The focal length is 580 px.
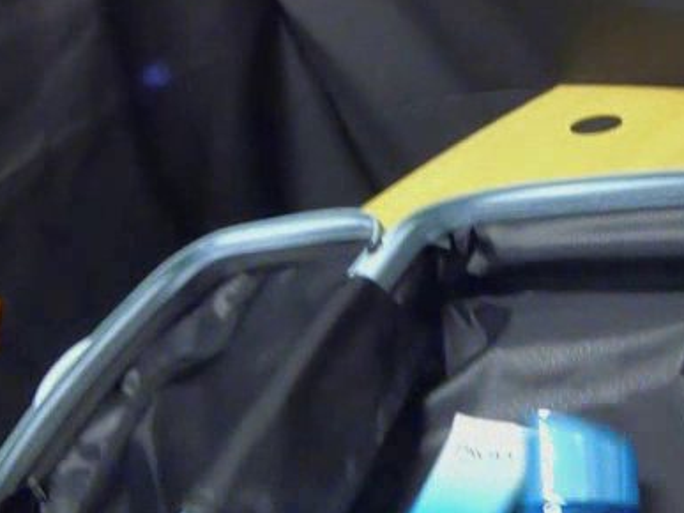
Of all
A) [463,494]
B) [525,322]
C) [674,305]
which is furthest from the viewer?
[525,322]

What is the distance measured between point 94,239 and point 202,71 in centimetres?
36.1

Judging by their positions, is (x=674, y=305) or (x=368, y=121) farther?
(x=368, y=121)

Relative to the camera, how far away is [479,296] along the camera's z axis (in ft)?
1.131

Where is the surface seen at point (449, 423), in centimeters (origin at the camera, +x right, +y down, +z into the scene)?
(5.2, 9.5, 27.0)

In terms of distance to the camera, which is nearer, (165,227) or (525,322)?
(525,322)

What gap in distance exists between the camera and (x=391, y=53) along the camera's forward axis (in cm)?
83.7

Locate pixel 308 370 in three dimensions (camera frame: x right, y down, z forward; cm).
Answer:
(-1.6, 5.5, 24.4)

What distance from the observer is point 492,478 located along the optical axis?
221 mm

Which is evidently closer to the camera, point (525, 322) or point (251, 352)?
point (525, 322)

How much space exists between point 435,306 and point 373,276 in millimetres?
55

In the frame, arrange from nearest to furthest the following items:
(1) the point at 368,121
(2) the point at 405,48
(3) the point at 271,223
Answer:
(3) the point at 271,223, (2) the point at 405,48, (1) the point at 368,121

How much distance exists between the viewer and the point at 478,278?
340 millimetres

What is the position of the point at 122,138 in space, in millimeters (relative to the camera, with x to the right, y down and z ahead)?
(-396, -237, 920)

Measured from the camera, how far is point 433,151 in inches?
35.44

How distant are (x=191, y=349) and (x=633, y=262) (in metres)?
0.294

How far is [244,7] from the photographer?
87.2 centimetres

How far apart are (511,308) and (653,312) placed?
3.43 inches

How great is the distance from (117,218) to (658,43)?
0.864m

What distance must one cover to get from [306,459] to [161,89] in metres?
0.849

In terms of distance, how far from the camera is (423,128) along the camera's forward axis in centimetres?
89.0

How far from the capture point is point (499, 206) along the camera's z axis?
322mm

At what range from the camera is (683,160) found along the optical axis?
427 mm
